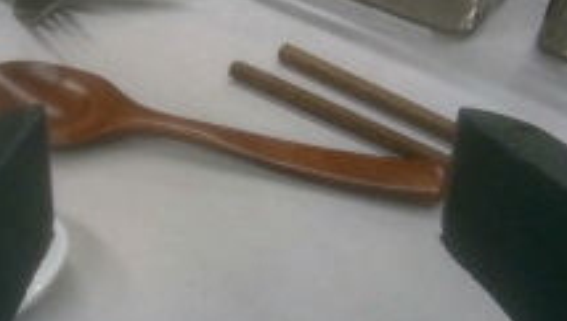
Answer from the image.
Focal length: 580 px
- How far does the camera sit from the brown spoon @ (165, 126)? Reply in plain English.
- The z-distance from the camera to the brown spoon @ (165, 126) is 20.9 centimeters.
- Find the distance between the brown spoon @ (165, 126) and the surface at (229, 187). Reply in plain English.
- The distance of the brown spoon @ (165, 126) from the surface at (229, 187) is about 3.2 centimeters.
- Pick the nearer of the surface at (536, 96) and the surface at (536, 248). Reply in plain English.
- In this photo, of the surface at (536, 96) and the surface at (536, 248), the one closer to the camera is the surface at (536, 248).
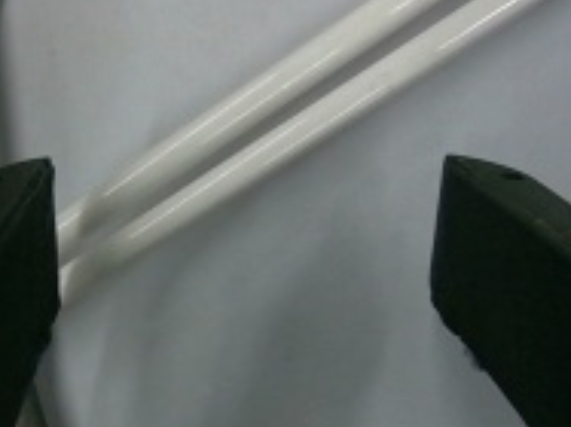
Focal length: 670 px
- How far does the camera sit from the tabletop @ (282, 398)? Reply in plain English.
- The z-distance from the camera to the tabletop @ (282, 398) is 12.5 centimeters.
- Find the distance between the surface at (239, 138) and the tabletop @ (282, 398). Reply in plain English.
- The distance of the surface at (239, 138) from the tabletop @ (282, 398) is about 4.8 centimeters.
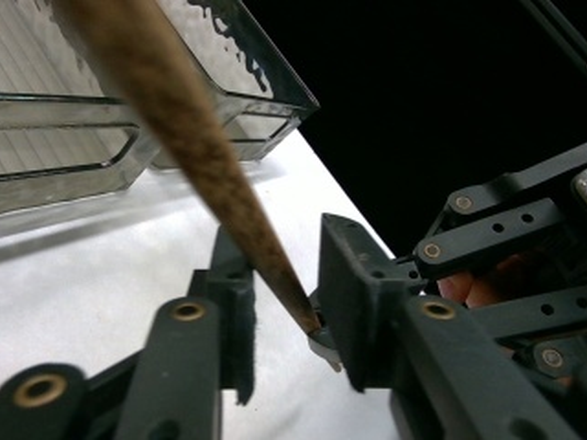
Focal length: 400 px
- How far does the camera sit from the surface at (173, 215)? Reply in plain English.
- The z-distance from the camera to the surface at (173, 215) is 25.6 centimeters.
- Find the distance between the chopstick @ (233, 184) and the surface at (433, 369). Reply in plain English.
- The distance of the chopstick @ (233, 184) from the surface at (433, 369) is about 3.9 centimeters.
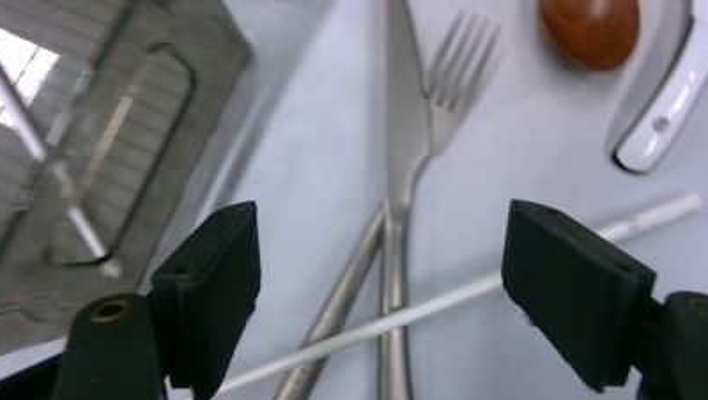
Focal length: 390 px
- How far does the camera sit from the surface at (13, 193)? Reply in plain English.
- The z-distance from the camera to the surface at (13, 193) is 18.7 centimeters.
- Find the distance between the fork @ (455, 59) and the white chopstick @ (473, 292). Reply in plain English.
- The distance of the fork @ (455, 59) from the white chopstick @ (473, 292) is about 10.8 centimeters.
